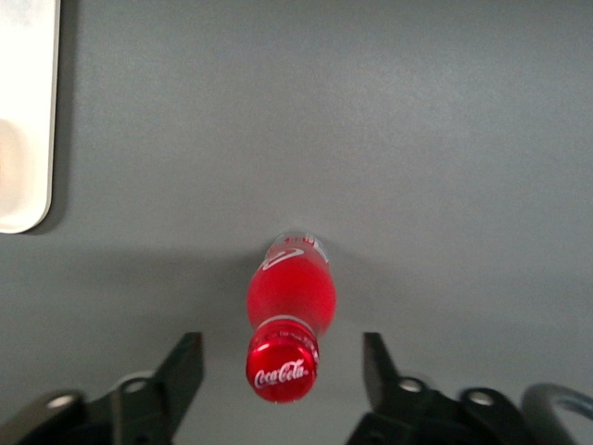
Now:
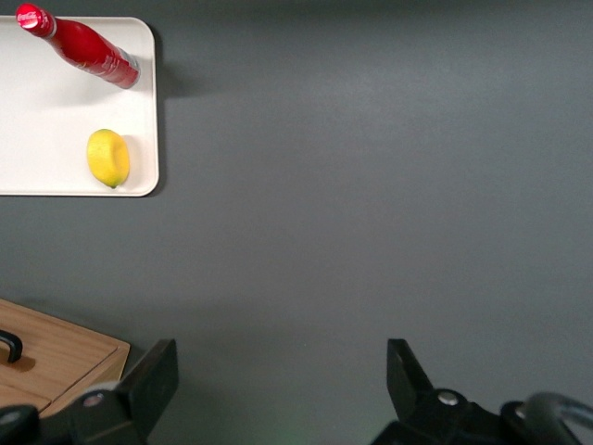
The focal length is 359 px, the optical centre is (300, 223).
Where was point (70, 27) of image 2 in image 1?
out of view
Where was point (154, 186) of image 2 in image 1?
[43, 216]
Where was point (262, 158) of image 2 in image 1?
[247, 191]
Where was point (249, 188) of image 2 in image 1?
[217, 241]
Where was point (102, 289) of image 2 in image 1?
out of view
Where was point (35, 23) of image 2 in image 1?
out of view
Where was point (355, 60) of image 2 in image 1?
[442, 31]
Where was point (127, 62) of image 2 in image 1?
out of view
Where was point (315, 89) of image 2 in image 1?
[361, 75]
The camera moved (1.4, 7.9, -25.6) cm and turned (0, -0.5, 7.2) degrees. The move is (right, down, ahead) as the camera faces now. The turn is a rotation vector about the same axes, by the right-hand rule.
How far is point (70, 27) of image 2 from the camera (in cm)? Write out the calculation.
Match in image 1: out of view, so can't triangulate
Estimated depth ≈ 39.4 cm
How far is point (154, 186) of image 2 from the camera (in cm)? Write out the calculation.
Match in image 1: (43, 216)
Lens distortion: small
With the camera's turn undone = (43, 216) rotated by (0, 0.5, -7.2) degrees = (49, 248)
Parallax in x = 49 - 154 = -105 px
Pixels from centre = 49 - 300 = -251 px
Depth = (focal length × move right - pixels from centre × move ahead) / parallax = (359 × 1.4 - (-251) × (-25.6)) / (-105) = (502.6 - 6425.6) / (-105) = -5923 / (-105) = 56.4 cm
